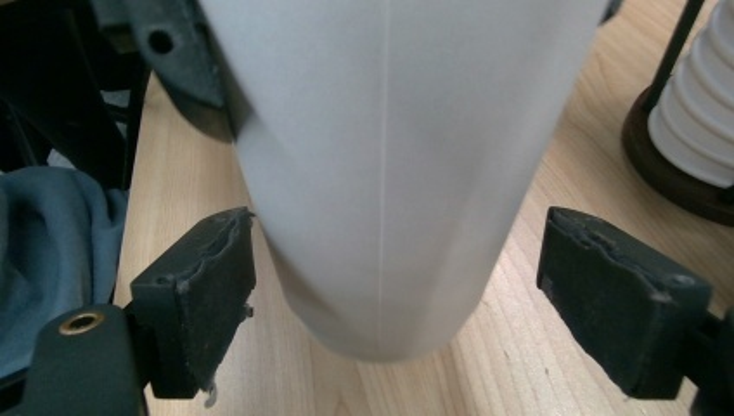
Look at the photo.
9 centimeters: is the point at (x=672, y=364) farther than that from the camera? Answer: No.
If I'm looking through this camera, how far away is the point at (x=682, y=208)? Answer: 19.4 centimeters.
From the camera, how far is the point at (x=246, y=337)? Answer: The camera is 20.0 centimeters from the point at (x=246, y=337).
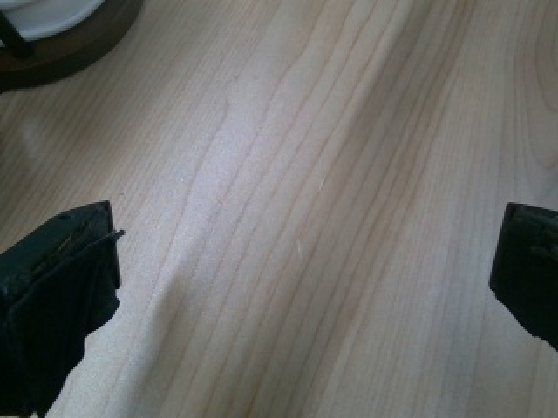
20 centimeters: is the point at (x=459, y=357) farther than that from the camera? Answer: No.
If I'm looking through this camera, how far away is the point at (x=400, y=96)? Answer: 16.2 centimeters.
From the camera, how far is the point at (x=363, y=260)? Answer: The camera is 13.7 centimeters from the point at (x=363, y=260).
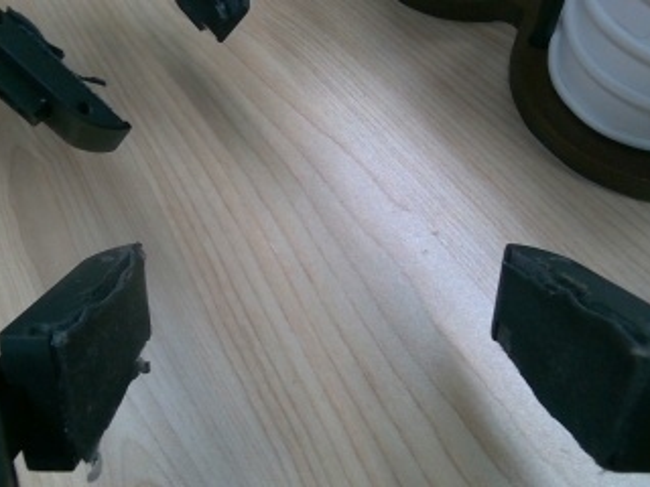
7 centimeters: is the point at (x=561, y=268) farther than that from the camera? Answer: Yes.
If I'm looking through this camera, how far away is the point at (x=384, y=447)? Answer: 13.8 centimeters.
From the camera, how far is the point at (x=326, y=114)? Answer: The camera is 18.6 centimeters from the point at (x=326, y=114).
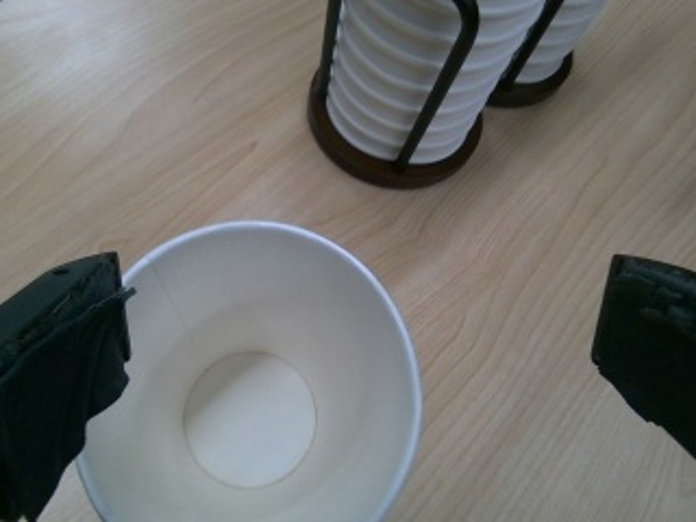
20 centimeters: is the point at (x=294, y=114) farther than that from the camera? Answer: Yes.
If I'm looking through this camera, how far away is the point at (x=329, y=292)? Answer: 15.2 centimeters.
From the camera, how far is the point at (x=181, y=96)? Answer: The camera is 27.8 centimeters from the point at (x=181, y=96).
